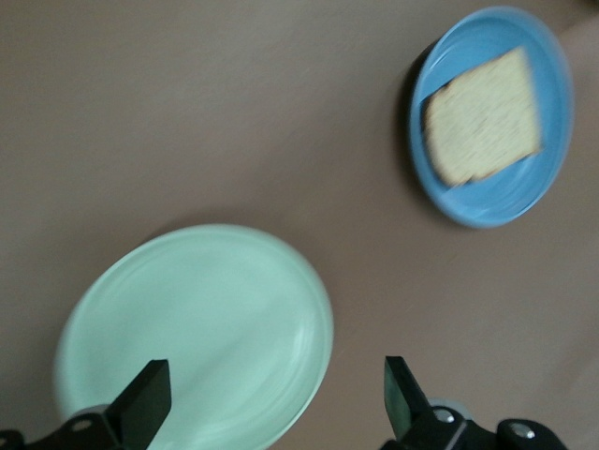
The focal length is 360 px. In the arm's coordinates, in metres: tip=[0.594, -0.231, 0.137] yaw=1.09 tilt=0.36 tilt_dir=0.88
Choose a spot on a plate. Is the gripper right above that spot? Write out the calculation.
Plate: pixel (221, 300)
Going straight down, the gripper lands at: (229, 279)
Offset right in the image ≈ -0.008 m
Offset up in the image ≈ -0.017 m
Image right, in the arm's axes = (cos(yaw), sin(yaw)) = (cos(1.09), sin(1.09)) = (0.462, 0.887)
Image up, in the arm's axes = (-sin(yaw), cos(yaw)) = (-0.887, 0.462)
Move = offset right × image right + offset up × image up = -0.008 × (0.462, 0.887) + (-0.017) × (-0.887, 0.462) = (0.011, -0.015) m
Goal = tip + move = (0.594, -0.231) + (0.011, -0.015) = (0.605, -0.246) m
Length of the move = √(0.011² + (-0.015)²) = 0.019 m
Lined up (within 0.02 m)? 0.019 < 0.02, so yes
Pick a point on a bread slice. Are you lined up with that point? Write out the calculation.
Bread slice: pixel (481, 117)
Going straight down, the gripper lands at: (229, 279)
Offset right in the image ≈ 0.242 m
Offset up in the image ≈ 0.134 m
Image right, in the arm's axes = (cos(yaw), sin(yaw)) = (cos(1.09), sin(1.09)) = (0.462, 0.887)
Image up, in the arm's axes = (-sin(yaw), cos(yaw)) = (-0.887, 0.462)
Move = offset right × image right + offset up × image up = 0.242 × (0.462, 0.887) + 0.134 × (-0.887, 0.462) = (-0.007, 0.277) m
Goal = tip + move = (0.594, -0.231) + (-0.007, 0.277) = (0.587, 0.046) m
Length of the move = √((-0.007)² + 0.277²) = 0.277 m
Lined up (within 0.02 m)? 0.277 ≥ 0.02, so no
